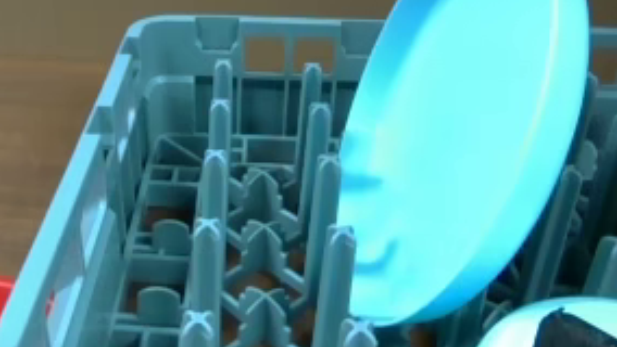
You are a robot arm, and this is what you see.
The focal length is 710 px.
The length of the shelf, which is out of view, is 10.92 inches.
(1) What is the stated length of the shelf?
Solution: The stated length of the shelf is 10.92 inches.
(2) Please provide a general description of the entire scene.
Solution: A blue-grey rack with rows of upright pegs stands on a brown surface. A large pale blue plate leans upright among the pegs, and part of another pale, rounded object is visible at the lower right. A small portion of something red appears at the left edge.
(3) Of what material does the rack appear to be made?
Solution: Moulded plastic
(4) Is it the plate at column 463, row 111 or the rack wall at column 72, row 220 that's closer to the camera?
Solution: the rack wall
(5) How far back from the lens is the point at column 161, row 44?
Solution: ~45.3 cm
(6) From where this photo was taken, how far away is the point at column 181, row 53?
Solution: ~46.3 cm
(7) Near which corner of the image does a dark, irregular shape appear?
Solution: A dark, irregular shape appears near the bottom right corner of the image.
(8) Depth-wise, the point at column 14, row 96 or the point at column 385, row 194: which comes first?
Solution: the point at column 385, row 194
